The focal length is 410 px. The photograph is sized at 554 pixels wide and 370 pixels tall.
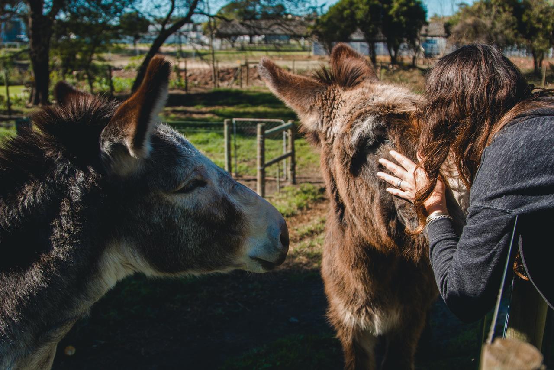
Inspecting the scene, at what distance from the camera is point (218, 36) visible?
18.8 metres

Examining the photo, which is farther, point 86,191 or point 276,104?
point 276,104

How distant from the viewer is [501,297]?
4.82ft

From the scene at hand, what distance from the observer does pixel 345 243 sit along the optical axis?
325 centimetres

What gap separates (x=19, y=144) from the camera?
81.3 inches

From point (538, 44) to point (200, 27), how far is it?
15.1m

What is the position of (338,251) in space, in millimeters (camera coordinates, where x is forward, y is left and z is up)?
(3365, -497, -539)

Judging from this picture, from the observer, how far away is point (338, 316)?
3369mm

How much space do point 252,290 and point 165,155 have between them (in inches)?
145

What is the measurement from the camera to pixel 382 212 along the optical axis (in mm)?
2592

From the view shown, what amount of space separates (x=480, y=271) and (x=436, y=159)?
56cm

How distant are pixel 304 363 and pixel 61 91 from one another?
3265mm

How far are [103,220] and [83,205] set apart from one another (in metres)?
0.11

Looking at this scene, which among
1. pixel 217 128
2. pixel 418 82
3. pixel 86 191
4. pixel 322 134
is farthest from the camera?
pixel 217 128

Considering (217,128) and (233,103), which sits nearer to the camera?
(217,128)

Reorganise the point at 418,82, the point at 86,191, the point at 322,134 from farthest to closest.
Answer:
the point at 418,82 > the point at 322,134 > the point at 86,191

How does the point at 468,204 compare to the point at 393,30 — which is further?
the point at 393,30

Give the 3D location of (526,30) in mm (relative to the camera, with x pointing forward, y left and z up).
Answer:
(13758, -8264, 5119)

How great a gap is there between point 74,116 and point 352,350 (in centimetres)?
265

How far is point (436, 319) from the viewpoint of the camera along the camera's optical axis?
5191 millimetres

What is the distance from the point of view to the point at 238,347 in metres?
4.39

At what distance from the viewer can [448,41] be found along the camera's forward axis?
563 centimetres

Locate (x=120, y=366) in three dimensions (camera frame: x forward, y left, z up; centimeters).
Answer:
(403, 152, -176)
